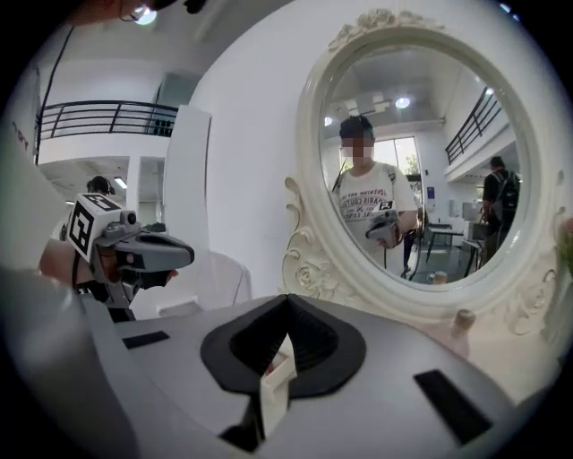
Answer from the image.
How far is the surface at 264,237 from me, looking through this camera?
46.4 centimeters
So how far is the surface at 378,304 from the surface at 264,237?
37.7 centimeters
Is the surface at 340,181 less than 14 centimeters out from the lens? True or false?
False
